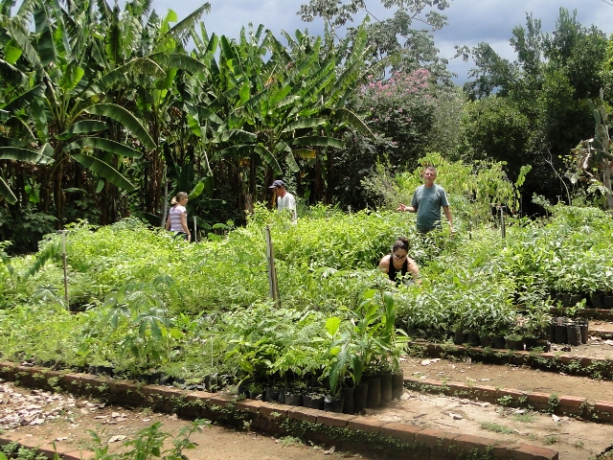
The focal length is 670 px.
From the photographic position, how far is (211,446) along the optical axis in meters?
4.75

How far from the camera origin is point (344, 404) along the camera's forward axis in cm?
496

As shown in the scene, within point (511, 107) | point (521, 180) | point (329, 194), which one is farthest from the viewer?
point (511, 107)

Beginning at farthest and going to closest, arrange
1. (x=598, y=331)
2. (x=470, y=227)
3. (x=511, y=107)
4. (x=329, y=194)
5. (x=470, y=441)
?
(x=511, y=107) → (x=329, y=194) → (x=470, y=227) → (x=598, y=331) → (x=470, y=441)

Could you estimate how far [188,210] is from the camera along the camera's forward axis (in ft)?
56.4

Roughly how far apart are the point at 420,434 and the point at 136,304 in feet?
7.58

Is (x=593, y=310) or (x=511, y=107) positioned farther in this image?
(x=511, y=107)

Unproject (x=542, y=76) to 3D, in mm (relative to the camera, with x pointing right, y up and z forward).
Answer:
(10315, 6716, 29453)

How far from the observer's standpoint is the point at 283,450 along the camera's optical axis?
182 inches

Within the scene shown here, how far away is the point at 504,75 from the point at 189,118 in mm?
23457

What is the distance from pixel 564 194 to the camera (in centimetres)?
2555

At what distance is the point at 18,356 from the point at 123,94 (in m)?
10.1

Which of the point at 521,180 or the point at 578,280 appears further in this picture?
the point at 521,180

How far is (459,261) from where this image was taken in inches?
335

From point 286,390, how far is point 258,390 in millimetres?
246

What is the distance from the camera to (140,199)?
18062 mm

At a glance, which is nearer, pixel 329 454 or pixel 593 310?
pixel 329 454

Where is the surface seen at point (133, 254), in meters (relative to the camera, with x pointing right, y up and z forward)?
(-2.36, -0.33, 9.22)

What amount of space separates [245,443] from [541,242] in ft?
17.4

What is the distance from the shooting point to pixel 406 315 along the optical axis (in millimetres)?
7031

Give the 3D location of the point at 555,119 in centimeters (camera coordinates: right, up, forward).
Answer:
(926, 412, 2512)

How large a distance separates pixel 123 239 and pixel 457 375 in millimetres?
5911

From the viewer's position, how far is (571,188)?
24375mm
